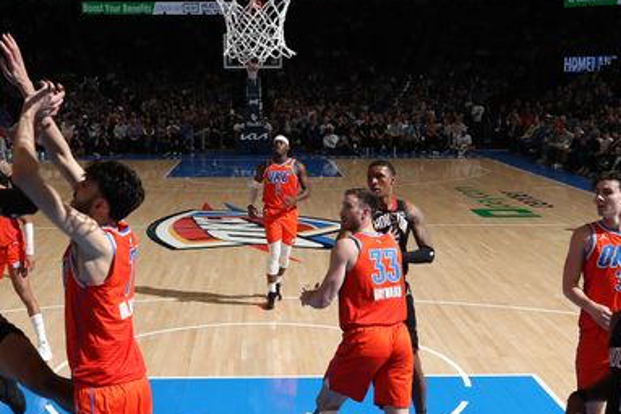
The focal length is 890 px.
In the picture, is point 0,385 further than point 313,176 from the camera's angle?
No

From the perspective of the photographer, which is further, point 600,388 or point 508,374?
point 508,374

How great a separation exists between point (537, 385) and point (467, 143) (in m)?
22.8

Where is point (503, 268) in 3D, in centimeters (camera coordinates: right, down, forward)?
(254, 83, 1184)

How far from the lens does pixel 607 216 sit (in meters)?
5.22

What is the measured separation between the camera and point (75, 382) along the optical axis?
11.6 ft

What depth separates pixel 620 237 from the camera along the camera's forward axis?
5.24m

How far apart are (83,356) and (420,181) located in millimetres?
18726

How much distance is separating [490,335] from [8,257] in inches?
180

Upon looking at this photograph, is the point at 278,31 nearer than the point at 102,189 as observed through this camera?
No

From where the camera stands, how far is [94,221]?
344 centimetres

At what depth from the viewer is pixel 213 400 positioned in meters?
6.78

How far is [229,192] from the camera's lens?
1913 cm

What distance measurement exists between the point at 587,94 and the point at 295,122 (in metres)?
9.90

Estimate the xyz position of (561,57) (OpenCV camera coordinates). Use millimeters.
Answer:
(9731, -5734, 35736)

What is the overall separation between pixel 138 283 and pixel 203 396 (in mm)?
4086

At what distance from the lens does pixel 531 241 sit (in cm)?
1388

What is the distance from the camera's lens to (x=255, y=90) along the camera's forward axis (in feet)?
104

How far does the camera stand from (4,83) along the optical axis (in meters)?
33.4

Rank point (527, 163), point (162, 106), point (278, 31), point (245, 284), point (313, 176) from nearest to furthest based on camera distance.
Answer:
point (245, 284) → point (278, 31) → point (313, 176) → point (527, 163) → point (162, 106)

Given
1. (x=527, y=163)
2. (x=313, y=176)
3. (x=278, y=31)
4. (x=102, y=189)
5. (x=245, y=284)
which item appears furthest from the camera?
(x=527, y=163)

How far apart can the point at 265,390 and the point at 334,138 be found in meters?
22.7

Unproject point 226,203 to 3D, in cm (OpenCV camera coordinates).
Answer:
(-167, -6, 1743)
